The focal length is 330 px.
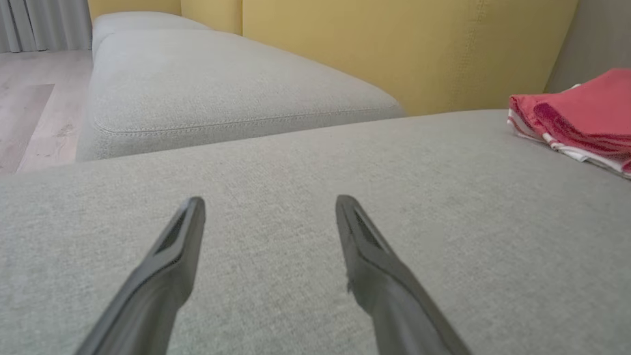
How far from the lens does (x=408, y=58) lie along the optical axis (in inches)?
27.56

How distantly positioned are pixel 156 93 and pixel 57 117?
117.2cm

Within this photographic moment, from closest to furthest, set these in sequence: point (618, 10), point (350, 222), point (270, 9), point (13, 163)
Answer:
point (350, 222)
point (618, 10)
point (13, 163)
point (270, 9)

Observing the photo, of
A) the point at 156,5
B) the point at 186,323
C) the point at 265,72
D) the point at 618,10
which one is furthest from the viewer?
the point at 156,5

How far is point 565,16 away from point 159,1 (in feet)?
7.821

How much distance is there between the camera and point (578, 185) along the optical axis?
10.27 inches

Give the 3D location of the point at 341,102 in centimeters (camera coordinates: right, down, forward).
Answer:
(4.2, -12.4, 56.5)

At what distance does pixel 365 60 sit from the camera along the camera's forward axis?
2.629ft

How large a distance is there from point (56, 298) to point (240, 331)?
2.93 inches

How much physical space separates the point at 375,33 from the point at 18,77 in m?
2.192

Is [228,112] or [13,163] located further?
[13,163]

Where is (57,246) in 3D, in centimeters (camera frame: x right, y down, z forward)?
(-12.2, 3.3, 14.1)

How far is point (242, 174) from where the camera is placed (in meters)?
0.224

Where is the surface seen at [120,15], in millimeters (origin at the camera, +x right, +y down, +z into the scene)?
(-1173, -989, 1863)

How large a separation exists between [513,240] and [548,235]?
0.079 ft

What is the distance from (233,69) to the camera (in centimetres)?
59.8

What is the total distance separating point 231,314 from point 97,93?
54.4cm

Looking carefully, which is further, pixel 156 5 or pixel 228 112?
pixel 156 5

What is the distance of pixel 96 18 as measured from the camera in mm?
2036

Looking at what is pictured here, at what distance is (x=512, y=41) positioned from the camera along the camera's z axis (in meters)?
0.639

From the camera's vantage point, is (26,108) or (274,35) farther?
(26,108)

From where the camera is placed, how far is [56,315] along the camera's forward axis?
11.0cm

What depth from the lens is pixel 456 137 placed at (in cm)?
33.8
